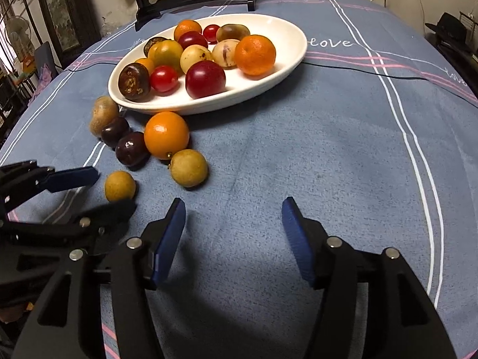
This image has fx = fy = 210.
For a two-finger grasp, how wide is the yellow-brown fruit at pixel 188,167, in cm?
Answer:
2.6 cm.
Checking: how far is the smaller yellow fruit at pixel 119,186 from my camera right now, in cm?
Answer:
13.6 cm.
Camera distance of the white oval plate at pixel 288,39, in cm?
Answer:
24.1 cm.
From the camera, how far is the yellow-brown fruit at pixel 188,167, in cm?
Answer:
13.6 cm.
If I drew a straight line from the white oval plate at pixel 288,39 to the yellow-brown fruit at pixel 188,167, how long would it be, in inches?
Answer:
8.4 in.
